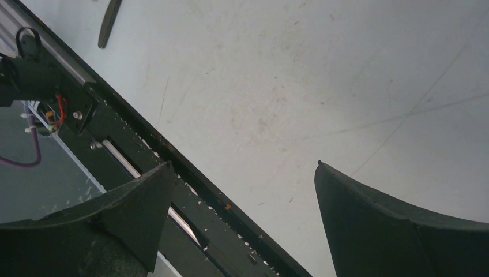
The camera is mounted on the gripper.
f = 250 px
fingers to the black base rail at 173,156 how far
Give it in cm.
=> 23.3 centimeters
